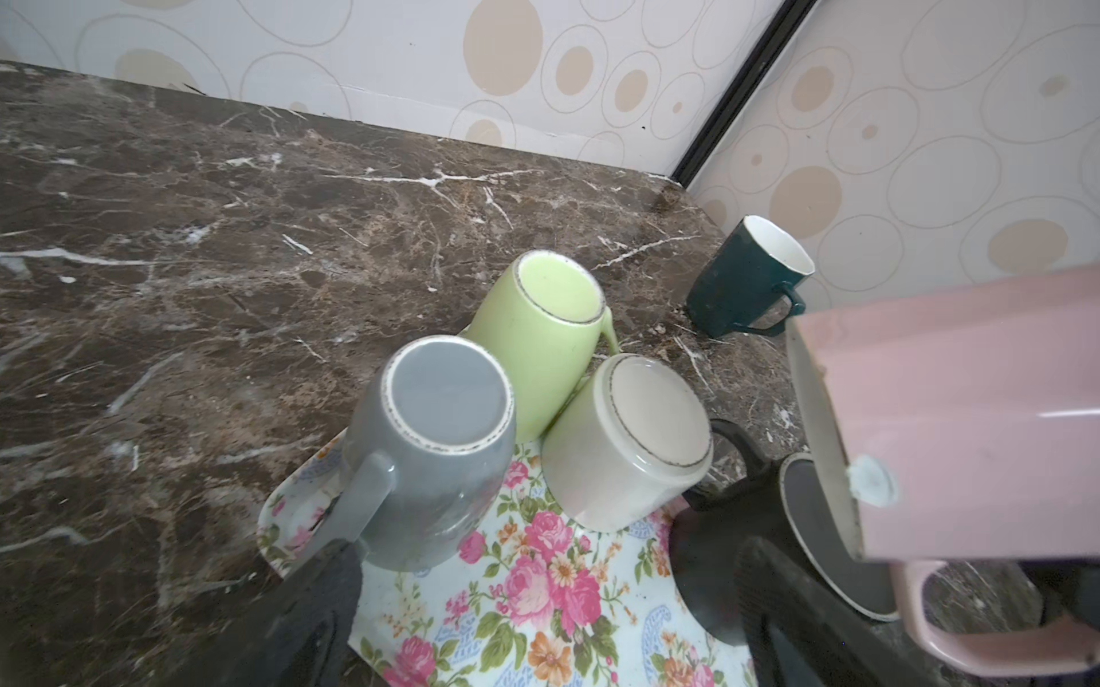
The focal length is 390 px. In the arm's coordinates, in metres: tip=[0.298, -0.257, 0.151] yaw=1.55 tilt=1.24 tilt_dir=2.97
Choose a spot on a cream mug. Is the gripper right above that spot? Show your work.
Cream mug: pixel (631, 441)
Going straight down, the gripper lands at: (427, 645)
Error right in the picture ≈ 0.074 m
Error up in the picture ≈ 0.076 m
Picture right, in the arm's axes = (cos(yaw), sin(yaw)) = (cos(1.55), sin(1.55)) = (0.021, 1.000)
Picture up, in the arm's axes = (-sin(yaw), cos(yaw)) = (-1.000, 0.021)
Move = error right × picture right + error up × picture up = 0.074 × (0.021, 1.000) + 0.076 × (-1.000, 0.021) = (-0.074, 0.076) m
Goal = tip + move = (0.298, -0.257) + (-0.074, 0.076) = (0.224, -0.181) m
Length of the move = √((-0.074)² + 0.076²) = 0.106 m
Lined up (within 0.02 m)? 0.106 ≥ 0.02, so no
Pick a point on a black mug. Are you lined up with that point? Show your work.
Black mug: pixel (714, 535)
Going straight down, the gripper lands at: (427, 645)
Error right in the picture ≈ 0.153 m
Error up in the picture ≈ 0.051 m
Picture right, in the arm's axes = (cos(yaw), sin(yaw)) = (cos(1.55), sin(1.55)) = (0.021, 1.000)
Picture up, in the arm's axes = (-sin(yaw), cos(yaw)) = (-1.000, 0.021)
Move = error right × picture right + error up × picture up = 0.153 × (0.021, 1.000) + 0.051 × (-1.000, 0.021) = (-0.048, 0.154) m
Goal = tip + move = (0.298, -0.257) + (-0.048, 0.154) = (0.250, -0.103) m
Length of the move = √((-0.048)² + 0.154²) = 0.161 m
Lined up (within 0.02 m)? 0.161 ≥ 0.02, so no
